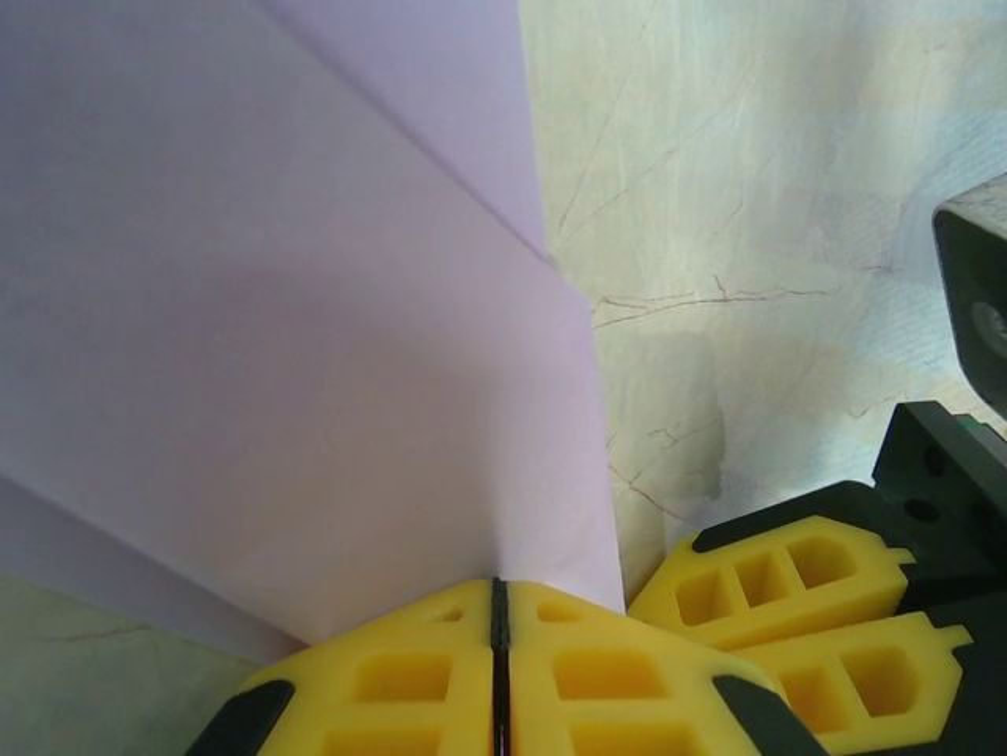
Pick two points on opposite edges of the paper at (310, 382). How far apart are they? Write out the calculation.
True size: about 6.3 cm
Opposite edges: (310, 54), (310, 641)
Apparent size = 641 - 54 = 587 px
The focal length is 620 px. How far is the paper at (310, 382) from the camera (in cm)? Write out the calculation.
Depth = focal length * true size / apparent size = 620 * 6.3 / 587 = 6.7 cm
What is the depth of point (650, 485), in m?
0.122
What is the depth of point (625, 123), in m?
0.084
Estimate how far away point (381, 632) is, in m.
0.074
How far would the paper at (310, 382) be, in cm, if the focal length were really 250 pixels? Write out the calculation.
Depth = focal length * true size / apparent size = 250 * 6.3 / 587 = 2.7 cm
